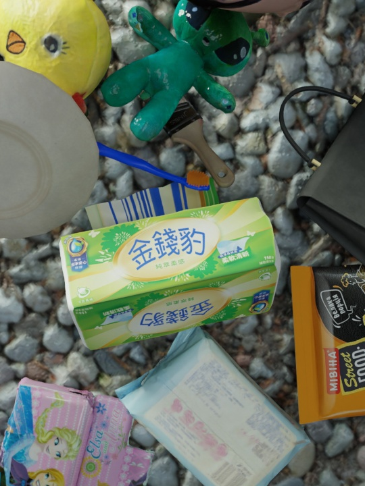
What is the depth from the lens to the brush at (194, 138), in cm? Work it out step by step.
Edges: (173, 112), (230, 185)
Real size across the line of sight ~ 9.2 cm
Size in the image = sqrt((230 - 173)**2 + (185 - 112)**2) = 93 px
Focal length ~ 620 px
Distance from the camera = focal length * real size / size in the image = 620 * 9.2 / 93 = 61.3 cm
